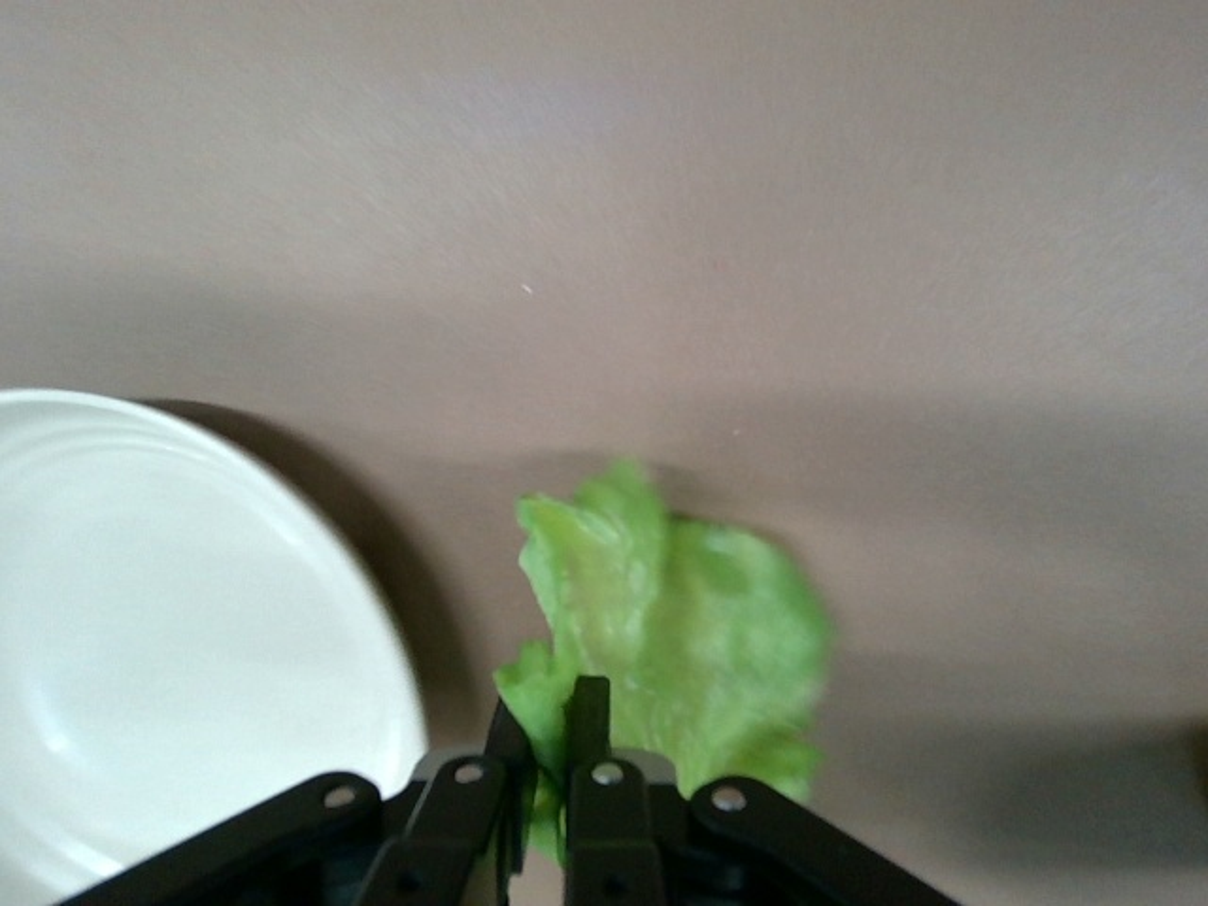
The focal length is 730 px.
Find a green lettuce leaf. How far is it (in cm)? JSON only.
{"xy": [703, 621], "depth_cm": 17.5}
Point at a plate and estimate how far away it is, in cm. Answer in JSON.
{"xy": [202, 655], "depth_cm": 21.2}
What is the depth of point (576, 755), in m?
0.13
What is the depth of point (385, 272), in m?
0.19
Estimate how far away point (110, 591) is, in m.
0.21
